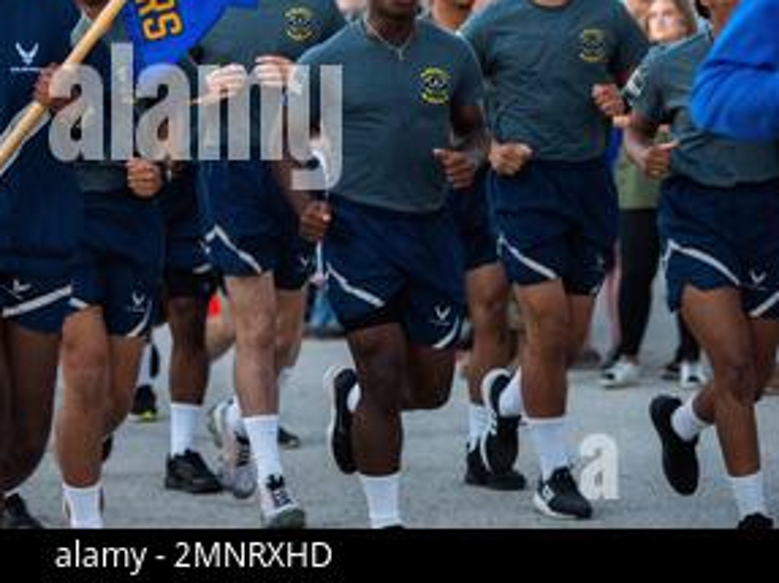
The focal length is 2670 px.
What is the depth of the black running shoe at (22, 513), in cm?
985.9
